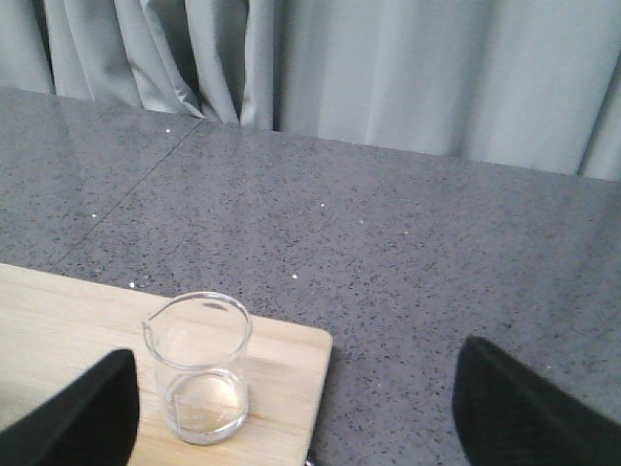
Question: After going 41 cm forward, am I still short of the wooden board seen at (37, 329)? (yes/no)
Answer: No.

Question: Would lining up on the wooden board mean heading right? (yes/no)
Answer: No.

